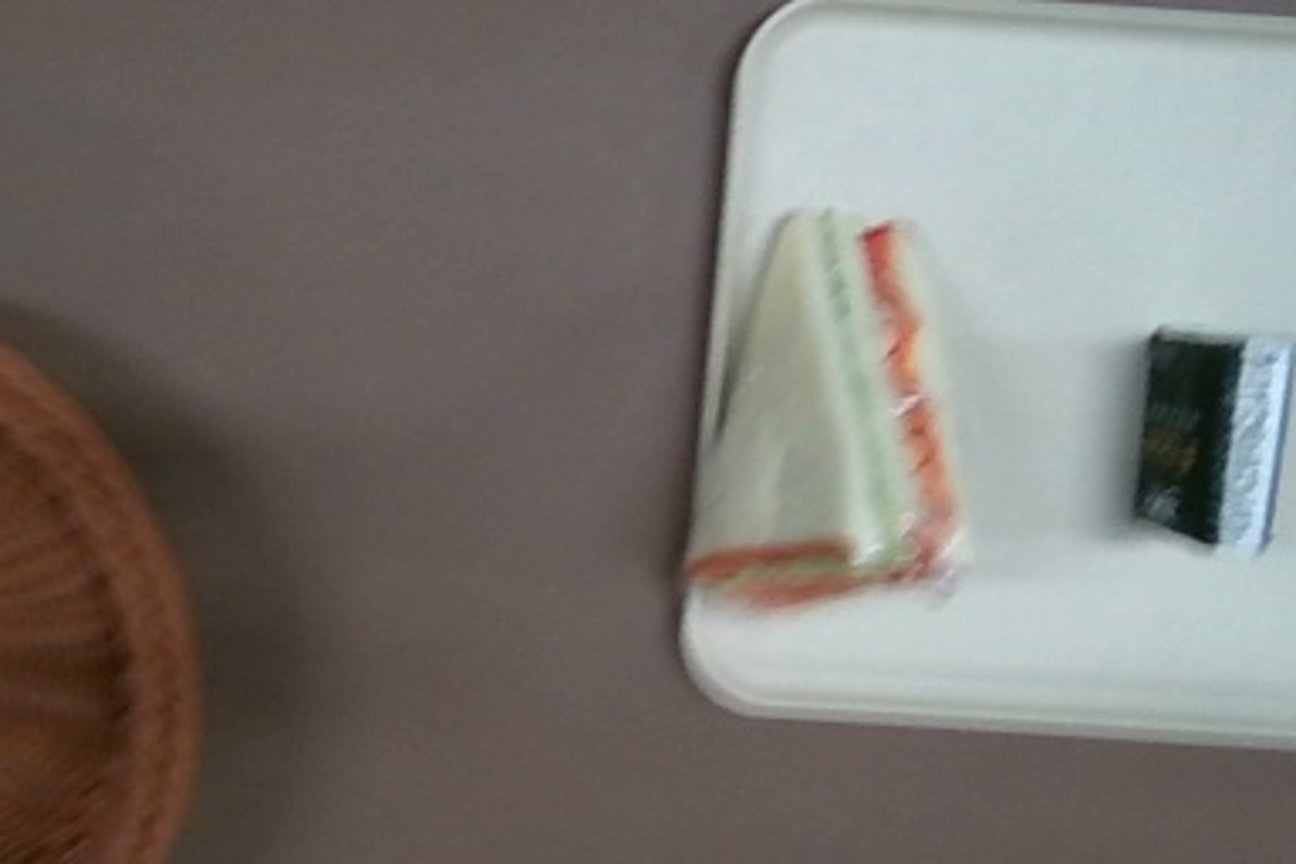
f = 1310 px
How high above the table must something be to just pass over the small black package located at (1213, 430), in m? around 0.056 m
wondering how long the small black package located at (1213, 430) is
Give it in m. around 0.071 m
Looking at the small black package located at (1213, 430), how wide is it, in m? around 0.048 m
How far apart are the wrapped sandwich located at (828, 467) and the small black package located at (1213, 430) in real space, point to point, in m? around 0.141 m
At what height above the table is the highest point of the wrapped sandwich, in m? around 0.105 m
